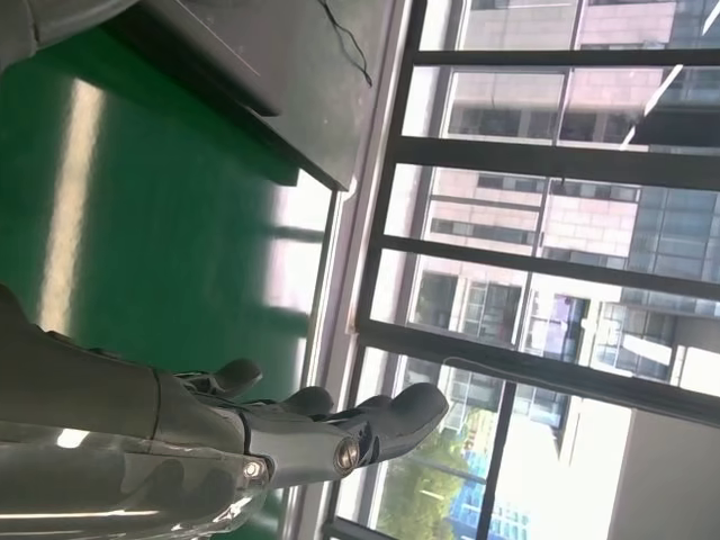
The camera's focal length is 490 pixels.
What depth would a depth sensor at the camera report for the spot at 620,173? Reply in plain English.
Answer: That's 3.10 m.
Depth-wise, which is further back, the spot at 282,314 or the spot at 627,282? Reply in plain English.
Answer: That would be the spot at 627,282.
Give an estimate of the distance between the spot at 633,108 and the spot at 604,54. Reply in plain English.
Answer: roughly 0.41 m
